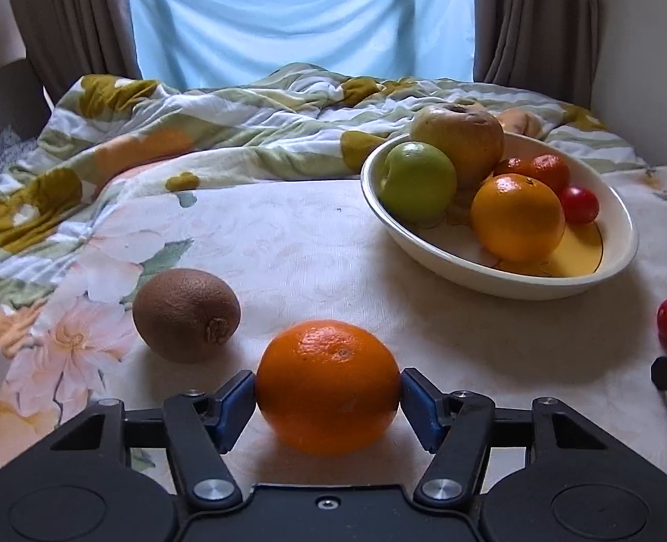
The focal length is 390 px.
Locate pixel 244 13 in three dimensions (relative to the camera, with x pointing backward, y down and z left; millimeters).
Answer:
(-1183, -965, 325)

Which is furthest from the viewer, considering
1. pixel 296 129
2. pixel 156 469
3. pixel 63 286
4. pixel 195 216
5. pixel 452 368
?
pixel 296 129

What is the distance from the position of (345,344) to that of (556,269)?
163mm

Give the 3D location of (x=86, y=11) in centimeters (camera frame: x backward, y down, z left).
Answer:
(-92.0, -93.6, 86.1)

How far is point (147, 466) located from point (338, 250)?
0.17m

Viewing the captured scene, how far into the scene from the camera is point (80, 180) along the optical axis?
2.377 feet

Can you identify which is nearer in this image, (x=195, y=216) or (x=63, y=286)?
(x=63, y=286)

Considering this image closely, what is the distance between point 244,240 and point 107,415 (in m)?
0.19

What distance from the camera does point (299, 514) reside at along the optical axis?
0.06m

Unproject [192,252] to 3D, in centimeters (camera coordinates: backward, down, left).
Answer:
(-25.9, -1.4, 9.9)

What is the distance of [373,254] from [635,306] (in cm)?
18.1

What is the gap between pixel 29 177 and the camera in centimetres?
72.4

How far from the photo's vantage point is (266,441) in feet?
0.51

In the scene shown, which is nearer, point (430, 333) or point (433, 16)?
point (430, 333)

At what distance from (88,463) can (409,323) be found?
0.553 ft

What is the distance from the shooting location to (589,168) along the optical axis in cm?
25.6

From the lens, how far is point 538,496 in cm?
5.2

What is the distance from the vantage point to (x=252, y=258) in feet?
0.82

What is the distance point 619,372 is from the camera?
0.16 metres

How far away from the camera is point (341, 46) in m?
1.28

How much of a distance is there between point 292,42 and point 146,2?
0.62 metres

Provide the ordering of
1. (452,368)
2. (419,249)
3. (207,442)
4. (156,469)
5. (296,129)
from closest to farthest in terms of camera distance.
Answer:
(207,442) → (156,469) → (452,368) → (419,249) → (296,129)

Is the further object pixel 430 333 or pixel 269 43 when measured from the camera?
pixel 269 43
